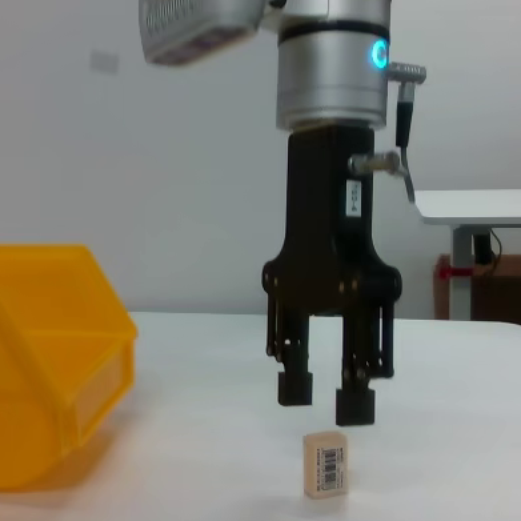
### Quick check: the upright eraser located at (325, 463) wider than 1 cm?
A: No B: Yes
B

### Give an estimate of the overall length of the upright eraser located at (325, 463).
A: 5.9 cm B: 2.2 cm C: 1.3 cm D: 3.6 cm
D

